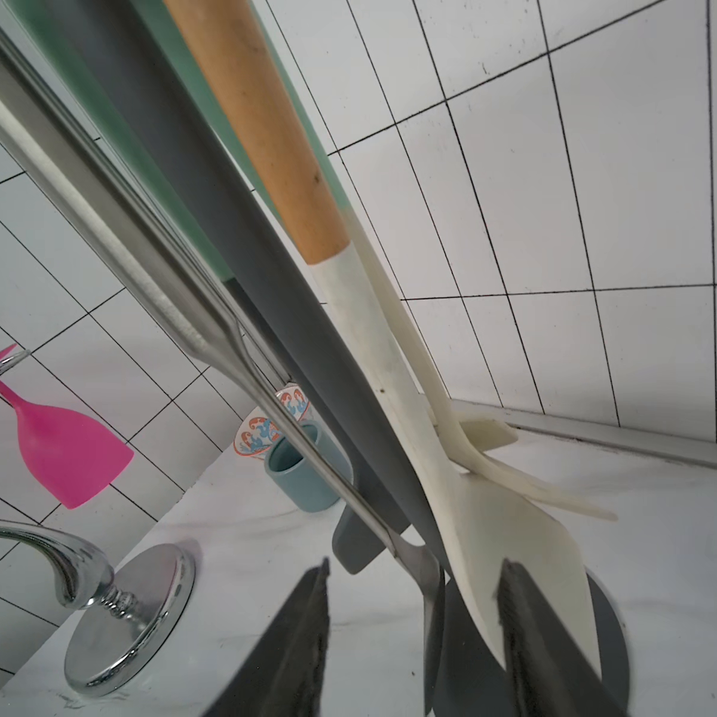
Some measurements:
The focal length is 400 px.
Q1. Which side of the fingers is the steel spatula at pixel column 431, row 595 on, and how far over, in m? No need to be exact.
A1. 0.01 m right or so.

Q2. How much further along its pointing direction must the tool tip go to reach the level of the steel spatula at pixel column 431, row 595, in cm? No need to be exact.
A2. 9 cm from the fingertips.

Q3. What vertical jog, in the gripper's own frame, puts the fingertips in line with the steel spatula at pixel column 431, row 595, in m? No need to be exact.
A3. It's 0.13 m down in the gripper's frame.

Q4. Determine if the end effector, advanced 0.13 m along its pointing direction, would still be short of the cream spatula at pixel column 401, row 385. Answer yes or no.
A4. No.

